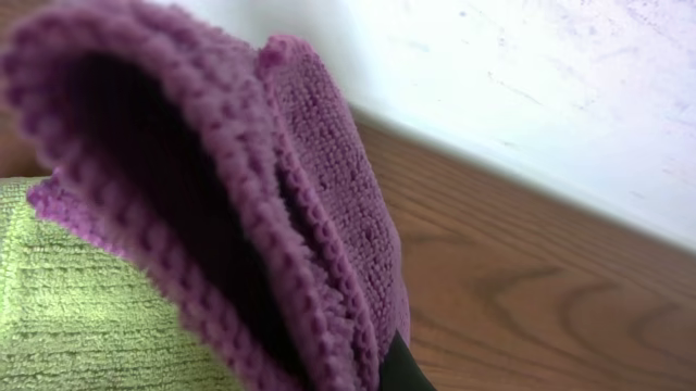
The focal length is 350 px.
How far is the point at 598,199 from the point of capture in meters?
0.372

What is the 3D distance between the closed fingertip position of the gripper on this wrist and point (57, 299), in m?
0.148

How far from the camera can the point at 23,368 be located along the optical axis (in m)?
0.152

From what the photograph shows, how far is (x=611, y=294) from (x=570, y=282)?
0.211 feet

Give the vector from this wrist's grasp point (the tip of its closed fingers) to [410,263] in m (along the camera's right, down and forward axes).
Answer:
(0.044, 0.015, 0.162)

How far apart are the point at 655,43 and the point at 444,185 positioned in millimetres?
157

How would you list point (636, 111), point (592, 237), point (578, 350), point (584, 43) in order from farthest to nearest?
point (592, 237), point (578, 350), point (636, 111), point (584, 43)

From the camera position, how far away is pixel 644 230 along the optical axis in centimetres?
40.9

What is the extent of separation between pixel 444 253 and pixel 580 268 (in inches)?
6.58

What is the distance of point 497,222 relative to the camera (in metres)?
0.306

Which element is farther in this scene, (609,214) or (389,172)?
(609,214)

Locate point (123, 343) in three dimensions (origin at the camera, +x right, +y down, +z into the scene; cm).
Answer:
(-10.8, 7.0, 16.6)

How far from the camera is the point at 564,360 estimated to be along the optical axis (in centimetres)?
30.2

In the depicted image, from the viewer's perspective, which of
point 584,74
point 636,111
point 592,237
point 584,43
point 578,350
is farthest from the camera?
point 592,237

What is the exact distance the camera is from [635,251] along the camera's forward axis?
0.390 metres

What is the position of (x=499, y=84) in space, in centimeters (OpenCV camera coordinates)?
(10.9, -8.2, 25.7)

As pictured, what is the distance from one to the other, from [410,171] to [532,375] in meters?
0.192

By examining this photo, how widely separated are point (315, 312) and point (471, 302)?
9.38 inches

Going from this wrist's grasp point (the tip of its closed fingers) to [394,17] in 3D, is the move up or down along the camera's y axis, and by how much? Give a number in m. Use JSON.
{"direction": "up", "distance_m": 0.145}

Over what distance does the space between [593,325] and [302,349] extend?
14.46 inches

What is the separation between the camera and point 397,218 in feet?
0.859

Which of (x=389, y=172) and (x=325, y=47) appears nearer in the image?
(x=325, y=47)

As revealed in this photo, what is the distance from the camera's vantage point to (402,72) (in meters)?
0.258

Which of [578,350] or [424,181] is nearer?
[424,181]

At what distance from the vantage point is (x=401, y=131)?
0.964 ft

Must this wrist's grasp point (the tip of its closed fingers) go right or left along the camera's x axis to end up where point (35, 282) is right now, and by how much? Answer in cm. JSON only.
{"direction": "left", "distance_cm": 14.1}

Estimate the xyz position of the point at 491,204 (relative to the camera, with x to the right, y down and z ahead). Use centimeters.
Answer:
(12.3, 0.7, 30.8)
